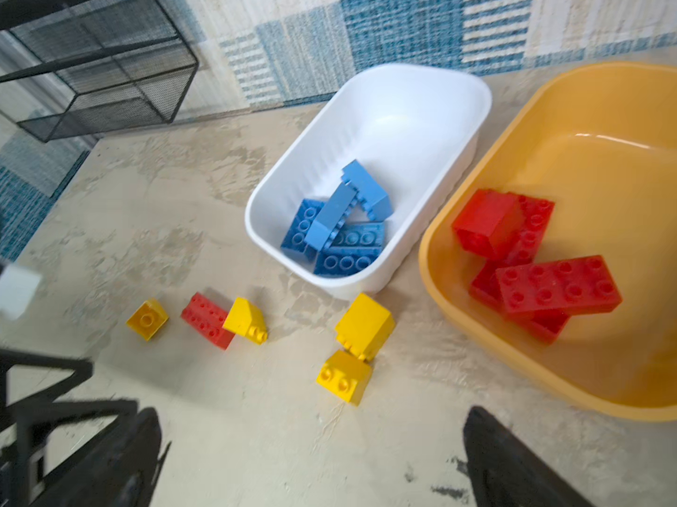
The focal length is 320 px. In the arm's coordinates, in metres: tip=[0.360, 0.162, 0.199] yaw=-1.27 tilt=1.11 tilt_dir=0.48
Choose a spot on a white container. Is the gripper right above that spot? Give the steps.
White container: pixel (281, 187)
Going straight down, the gripper lands at: (394, 465)
Error right in the image ≈ -0.076 m
Error up in the image ≈ 0.241 m
Image right, in the arm's axes = (cos(yaw), sin(yaw)) = (cos(-1.27), sin(-1.27)) = (0.296, -0.955)
Image up, in the arm's axes = (-sin(yaw), cos(yaw)) = (0.955, 0.296)
Move = error right * image right + error up * image up = -0.076 * (0.296, -0.955) + 0.241 * (0.955, 0.296) = (0.208, 0.144) m
Target = tip + move = (0.360, 0.162) + (0.208, 0.144) = (0.568, 0.306) m
Distance to move = sqrt(0.208^2 + 0.144^2) = 0.253 m
Lined up (within 0.02 m)? 0.253 >= 0.02, so no
